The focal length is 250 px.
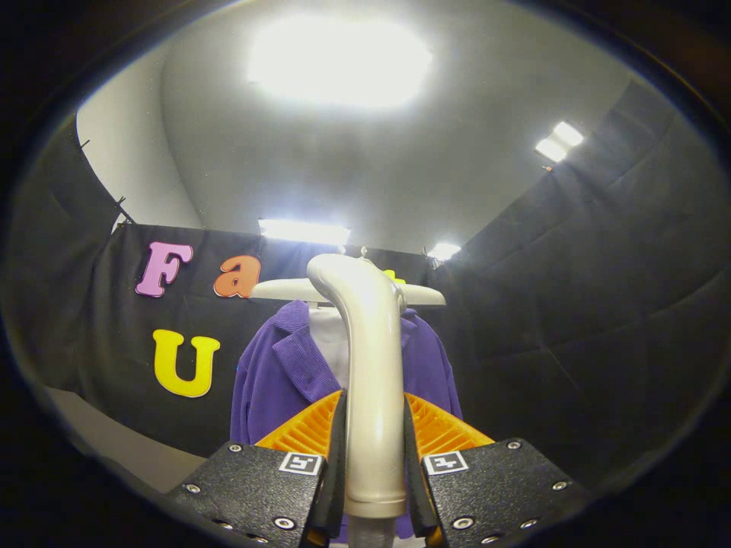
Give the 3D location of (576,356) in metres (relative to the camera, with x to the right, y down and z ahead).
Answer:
(0.557, 0.243, 0.444)

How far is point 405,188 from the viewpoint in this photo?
2.178 metres

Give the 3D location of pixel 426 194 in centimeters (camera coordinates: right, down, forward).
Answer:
(58.3, -88.4, 224.3)

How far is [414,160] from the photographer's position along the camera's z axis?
185.0 centimetres

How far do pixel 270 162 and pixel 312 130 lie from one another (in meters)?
0.518

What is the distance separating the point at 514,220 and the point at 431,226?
199.3cm

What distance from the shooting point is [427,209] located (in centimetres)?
247.6

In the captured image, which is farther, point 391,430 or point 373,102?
point 373,102

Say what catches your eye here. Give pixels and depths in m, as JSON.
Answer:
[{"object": "steamer handle", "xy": [368, 364], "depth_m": 0.120}]

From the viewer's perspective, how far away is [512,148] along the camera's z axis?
5.092ft

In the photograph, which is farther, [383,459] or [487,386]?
[487,386]

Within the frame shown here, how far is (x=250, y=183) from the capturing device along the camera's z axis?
205.5cm

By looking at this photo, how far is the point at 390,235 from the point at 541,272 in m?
2.388

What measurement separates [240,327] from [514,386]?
1012 millimetres

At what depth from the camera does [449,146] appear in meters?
1.651

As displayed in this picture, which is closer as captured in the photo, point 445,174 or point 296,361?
point 296,361

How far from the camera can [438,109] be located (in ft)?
4.337

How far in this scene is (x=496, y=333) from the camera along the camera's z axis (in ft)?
2.577
